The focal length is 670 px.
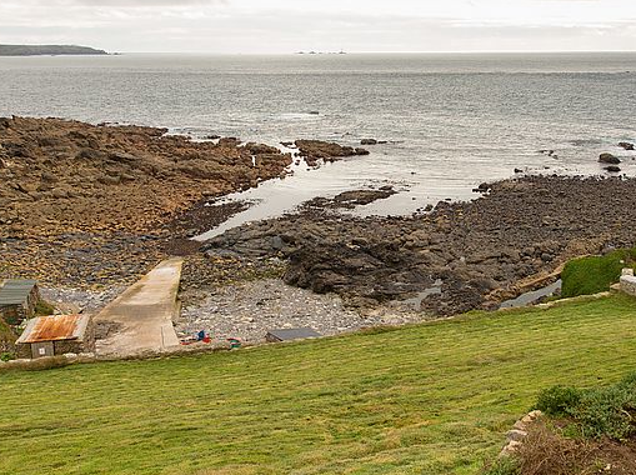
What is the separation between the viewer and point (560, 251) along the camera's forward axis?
1553 inches

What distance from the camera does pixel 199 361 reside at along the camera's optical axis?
801 inches

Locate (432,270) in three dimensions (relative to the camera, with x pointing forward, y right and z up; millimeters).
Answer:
(38278, 6645, -1914)

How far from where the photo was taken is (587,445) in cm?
778

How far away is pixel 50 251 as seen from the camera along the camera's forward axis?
45.3 meters

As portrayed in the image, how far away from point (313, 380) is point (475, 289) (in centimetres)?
2012

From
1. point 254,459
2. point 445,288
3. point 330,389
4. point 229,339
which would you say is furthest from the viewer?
point 445,288

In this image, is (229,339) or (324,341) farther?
(229,339)

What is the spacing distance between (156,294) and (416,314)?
13.2 meters

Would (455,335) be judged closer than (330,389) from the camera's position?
No

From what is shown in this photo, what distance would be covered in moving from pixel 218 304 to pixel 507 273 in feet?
52.5

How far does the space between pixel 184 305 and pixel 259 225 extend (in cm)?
1522

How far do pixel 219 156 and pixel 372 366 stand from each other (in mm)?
63009

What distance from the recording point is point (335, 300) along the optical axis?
35.0 meters

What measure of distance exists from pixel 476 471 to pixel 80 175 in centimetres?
6151

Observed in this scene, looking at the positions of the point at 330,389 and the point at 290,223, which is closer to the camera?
the point at 330,389

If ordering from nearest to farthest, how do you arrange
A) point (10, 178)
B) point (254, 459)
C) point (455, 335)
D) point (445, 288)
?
point (254, 459) → point (455, 335) → point (445, 288) → point (10, 178)

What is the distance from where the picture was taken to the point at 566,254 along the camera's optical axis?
126 feet

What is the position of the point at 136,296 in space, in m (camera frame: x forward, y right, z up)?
(34.89, -8.88, -3.01)

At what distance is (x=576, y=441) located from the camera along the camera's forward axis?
7.87 meters

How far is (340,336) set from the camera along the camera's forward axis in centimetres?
2167

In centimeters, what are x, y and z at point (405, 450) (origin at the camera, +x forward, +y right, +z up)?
(1100, 146, -357)

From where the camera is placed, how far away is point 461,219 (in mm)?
49628
